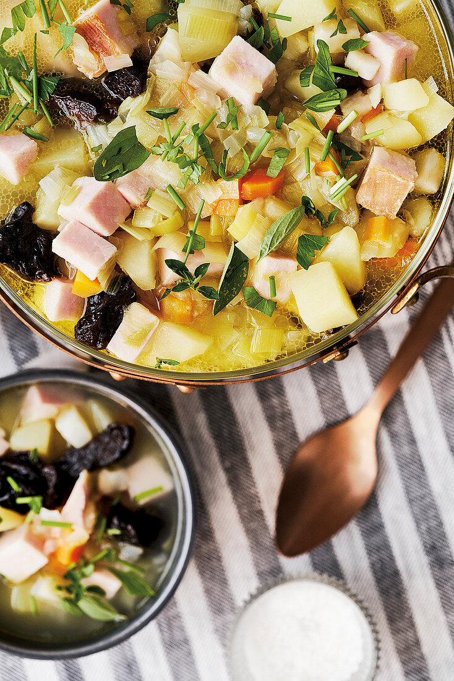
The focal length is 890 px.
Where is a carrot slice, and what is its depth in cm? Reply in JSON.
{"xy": [261, 184], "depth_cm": 33.8}
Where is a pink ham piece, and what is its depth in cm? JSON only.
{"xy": [386, 182], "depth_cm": 33.4}
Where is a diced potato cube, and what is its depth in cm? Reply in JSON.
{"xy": [322, 298], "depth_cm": 33.8}
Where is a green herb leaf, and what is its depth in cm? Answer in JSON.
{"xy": [232, 278], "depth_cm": 34.2}
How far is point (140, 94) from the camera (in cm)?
33.9
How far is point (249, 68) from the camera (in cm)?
32.6
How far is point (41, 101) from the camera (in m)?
0.34
